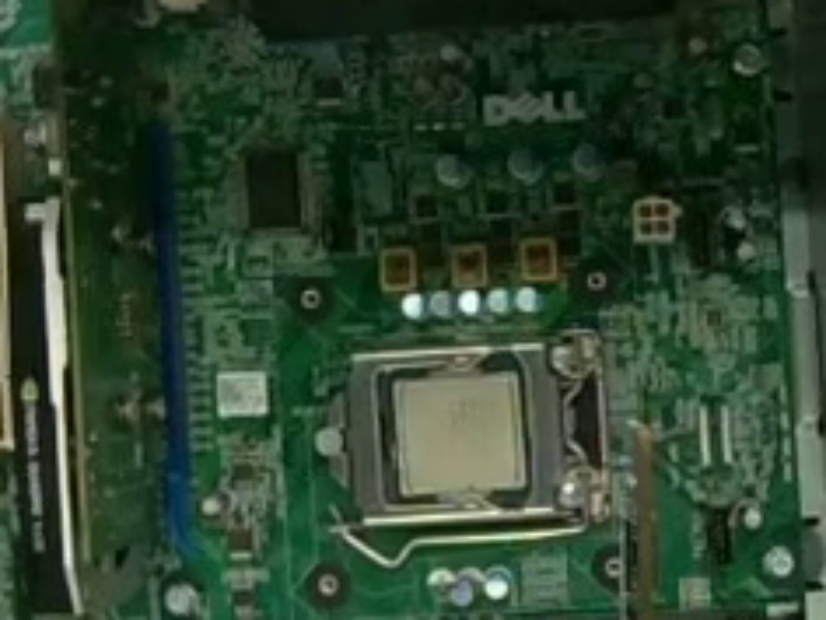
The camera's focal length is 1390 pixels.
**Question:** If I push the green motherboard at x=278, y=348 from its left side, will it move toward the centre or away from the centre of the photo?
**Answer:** Toward the centre

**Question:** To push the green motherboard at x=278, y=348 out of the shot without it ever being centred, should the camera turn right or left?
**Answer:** Right

